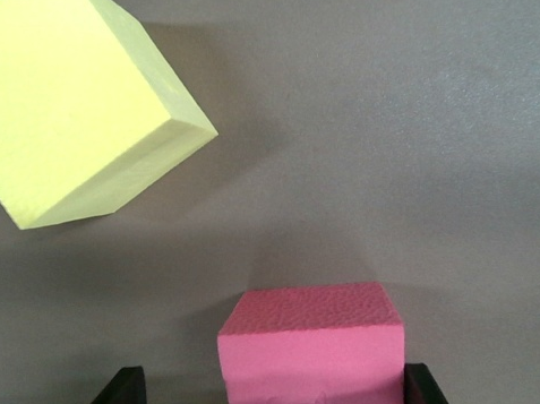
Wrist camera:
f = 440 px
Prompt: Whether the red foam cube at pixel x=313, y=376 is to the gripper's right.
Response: yep

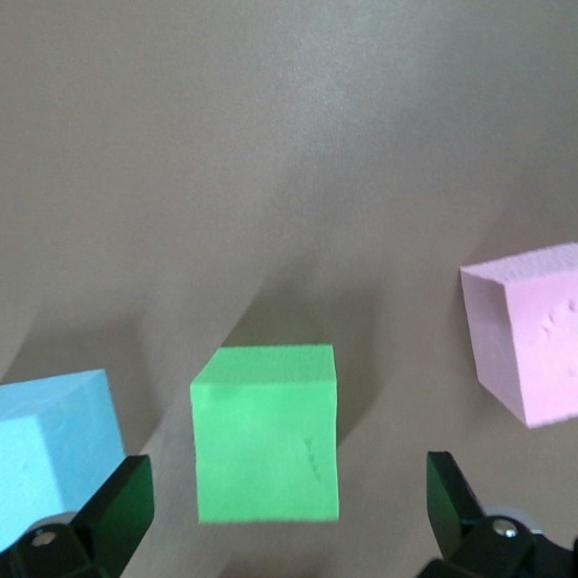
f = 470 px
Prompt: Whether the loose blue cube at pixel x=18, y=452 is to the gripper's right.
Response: nope

